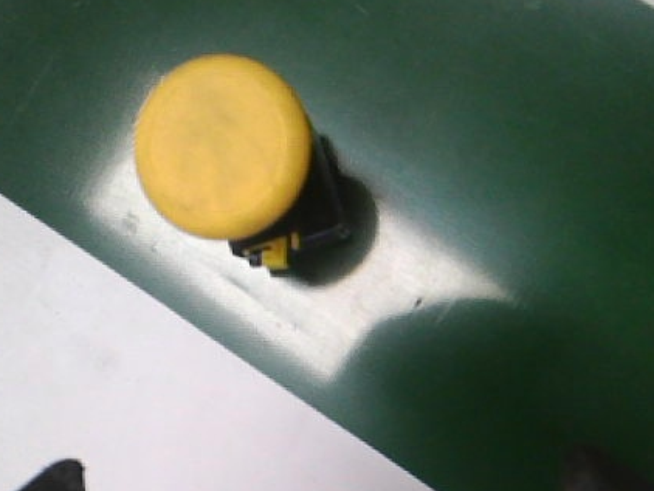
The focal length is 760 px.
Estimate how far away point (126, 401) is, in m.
0.313
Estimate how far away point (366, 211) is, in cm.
22.7
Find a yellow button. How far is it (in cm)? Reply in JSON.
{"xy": [223, 132], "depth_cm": 16.2}
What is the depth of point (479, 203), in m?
0.221
